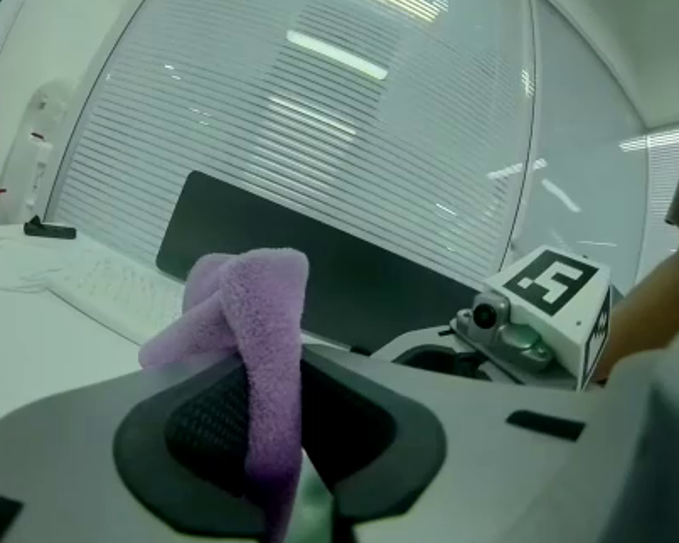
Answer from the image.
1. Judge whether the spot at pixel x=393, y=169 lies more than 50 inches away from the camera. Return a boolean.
False
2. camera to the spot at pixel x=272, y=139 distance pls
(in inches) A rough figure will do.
20 inches.
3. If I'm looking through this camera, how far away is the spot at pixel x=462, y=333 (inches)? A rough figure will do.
8 inches.
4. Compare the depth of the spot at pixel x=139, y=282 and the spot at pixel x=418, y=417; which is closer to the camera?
The spot at pixel x=418, y=417.
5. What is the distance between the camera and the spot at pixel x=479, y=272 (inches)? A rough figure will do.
29 inches.
